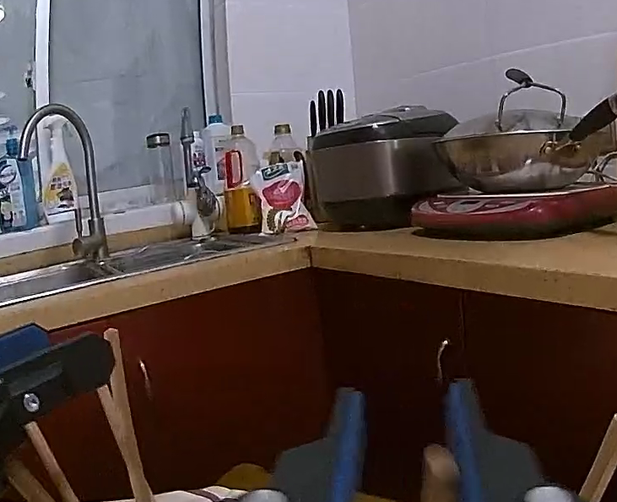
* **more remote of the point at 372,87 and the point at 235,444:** The point at 372,87
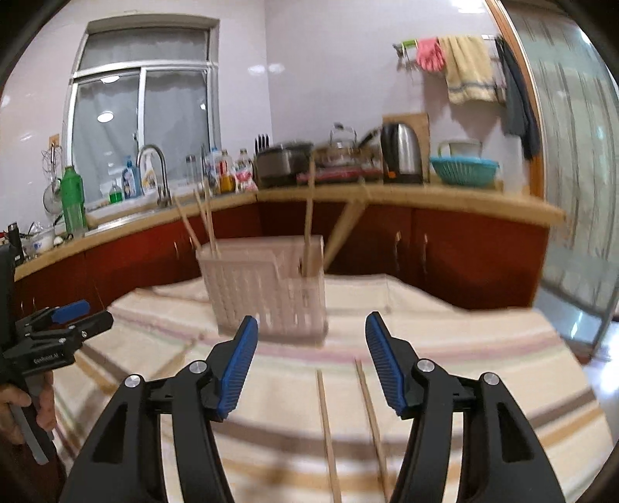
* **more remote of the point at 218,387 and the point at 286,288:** The point at 286,288
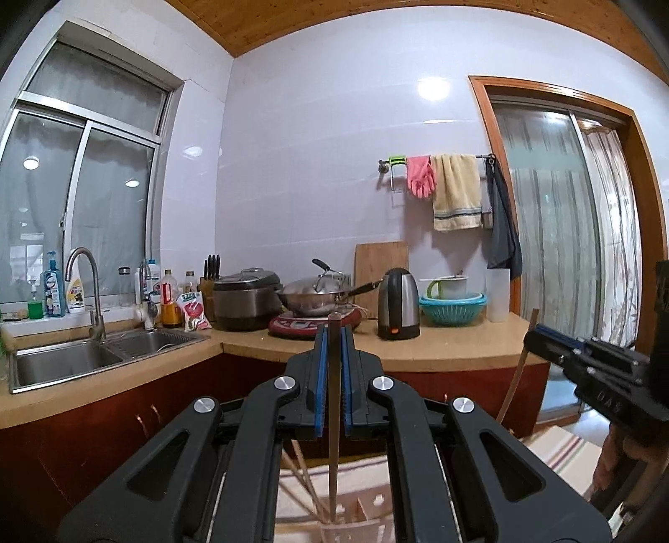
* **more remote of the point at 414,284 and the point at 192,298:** The point at 192,298
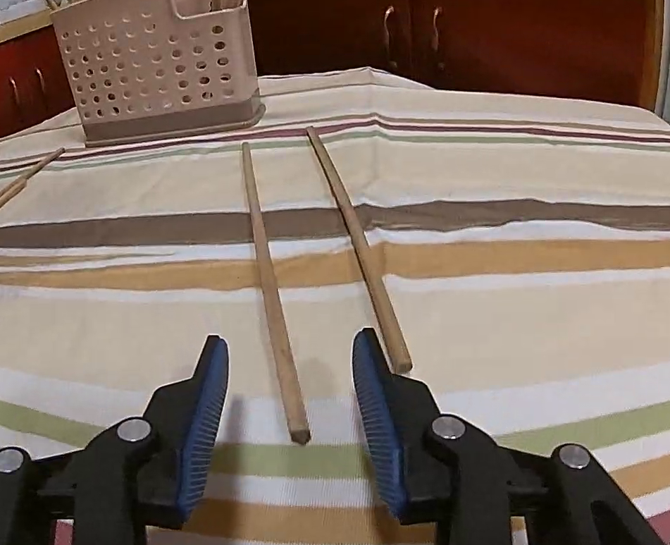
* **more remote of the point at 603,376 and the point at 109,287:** The point at 109,287
